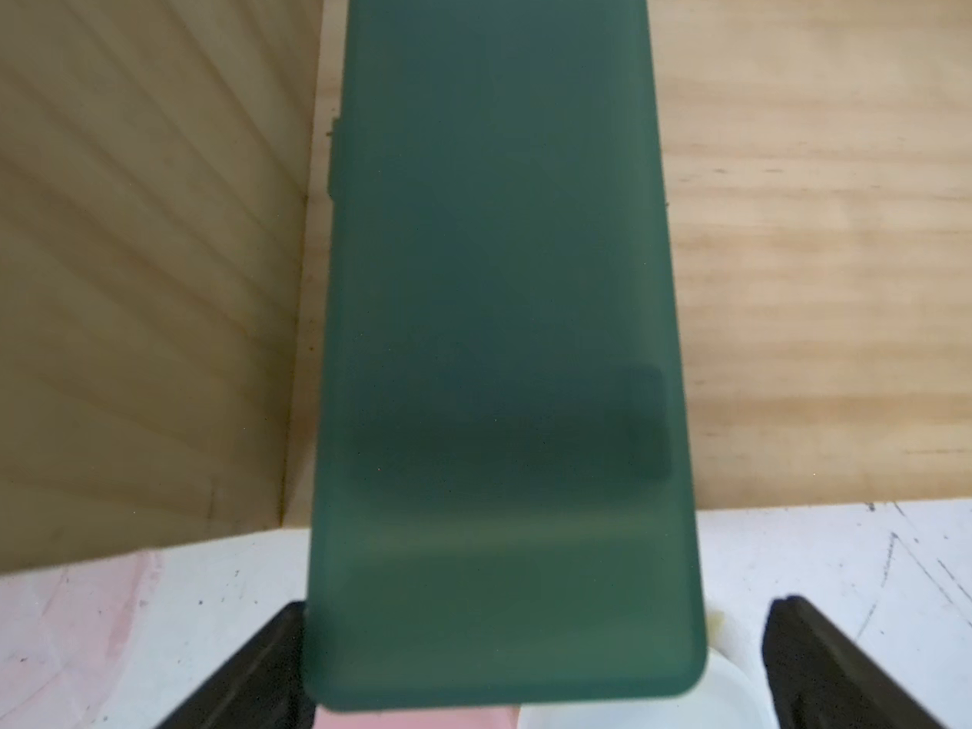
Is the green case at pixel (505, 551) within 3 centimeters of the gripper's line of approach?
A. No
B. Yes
B
